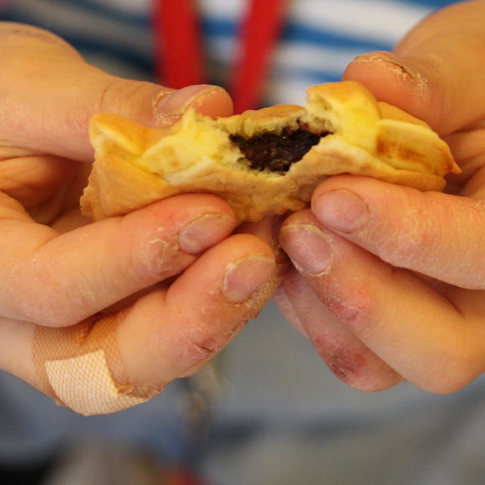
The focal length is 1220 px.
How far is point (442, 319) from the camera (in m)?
0.29
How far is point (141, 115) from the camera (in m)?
0.29
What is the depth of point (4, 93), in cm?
29.4
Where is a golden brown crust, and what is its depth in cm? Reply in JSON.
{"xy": [246, 187], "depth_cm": 28.9}
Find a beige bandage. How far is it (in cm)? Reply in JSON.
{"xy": [87, 366], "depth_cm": 28.7}
